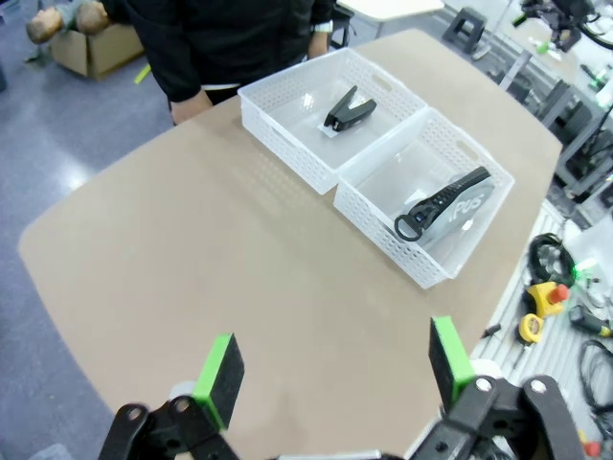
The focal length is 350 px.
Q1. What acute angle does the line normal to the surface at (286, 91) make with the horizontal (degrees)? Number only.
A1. 9

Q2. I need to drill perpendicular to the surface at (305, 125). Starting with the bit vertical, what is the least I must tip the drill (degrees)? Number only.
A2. 2

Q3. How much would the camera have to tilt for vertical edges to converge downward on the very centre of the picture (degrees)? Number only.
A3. 32

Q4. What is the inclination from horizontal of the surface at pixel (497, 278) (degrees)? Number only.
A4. 0

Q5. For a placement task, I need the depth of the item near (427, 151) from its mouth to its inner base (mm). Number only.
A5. 72

